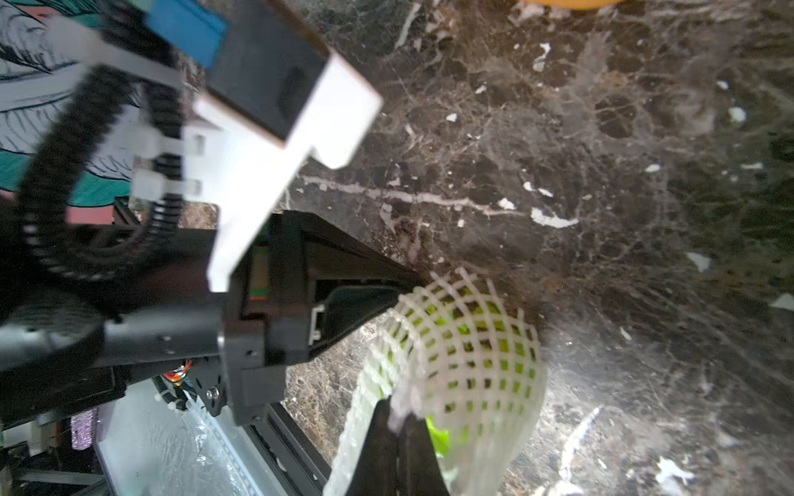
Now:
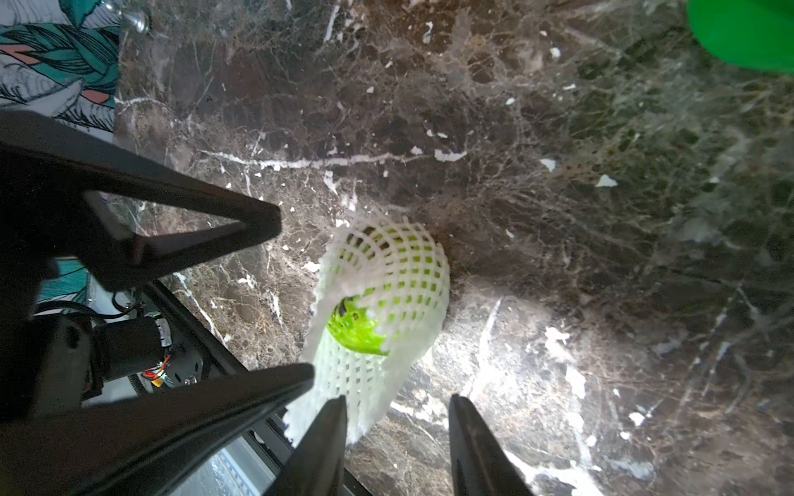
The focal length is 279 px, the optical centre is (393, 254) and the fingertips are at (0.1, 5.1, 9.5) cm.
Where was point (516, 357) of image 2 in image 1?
[612, 479]
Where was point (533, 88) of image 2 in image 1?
[692, 157]
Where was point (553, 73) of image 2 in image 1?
[729, 143]
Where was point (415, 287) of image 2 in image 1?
[506, 389]
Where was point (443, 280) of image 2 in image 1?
[536, 379]
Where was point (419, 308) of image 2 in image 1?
[509, 419]
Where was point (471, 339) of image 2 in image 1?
[552, 441]
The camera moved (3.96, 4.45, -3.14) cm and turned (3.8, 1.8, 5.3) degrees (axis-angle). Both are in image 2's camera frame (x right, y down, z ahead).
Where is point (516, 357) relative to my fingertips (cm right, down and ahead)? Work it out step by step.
Match in image 1: (612, 479)
Lens distortion: small
Corrected for the turn = (612, 479) rotated by (-3.8, -1.8, -5.3) degrees = (631, 483)
Disparity in y = 483 - 357 = 126 px
Pixels from centre = 483 - 254 = 229 px
Depth = (focal length · move down - pixels from centre · move ahead) / disparity = (279 · 4.45 - 229 · (-3.14)) / 126 = (1241.55 - (-719.06)) / 126 = 1960.61 / 126 = 15.6 cm
Right of the camera ≈ 6.9 cm
Down from the camera ≈ 5.4 cm
From the fingertips = (right, down, depth) - fingertips = (6.9, 5.4, 15.6) - (0.1, 5.1, 9.5) = (6.8, 0.3, 6.1) cm
Would the fingertips close on that exact spot? no
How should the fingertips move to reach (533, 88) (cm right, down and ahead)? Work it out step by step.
Match in image 1: (692, 157)
Lens distortion: small
Corrected for the turn = (692, 157) rotated by (-3.8, -1.8, -5.3) degrees = (659, 155)
Disparity in x = 659 - 533 = 126 px
Pixels from centre = 659 - 393 = 266 px
Depth = (focal length · move right - pixels from centre · move ahead) / disparity = (279 · 3.96 - 266 · (-3.14)) / 126 = (1104.84 - (-835.24)) / 126 = 1940.08 / 126 = 15.4 cm
Right of the camera ≈ 7.8 cm
Down from the camera ≈ -8.6 cm
From the fingertips = (right, down, depth) - fingertips = (7.8, -8.6, 15.4) - (0.1, 5.1, 9.5) = (7.7, -13.7, 5.9) cm
Would the fingertips close on that exact spot? no
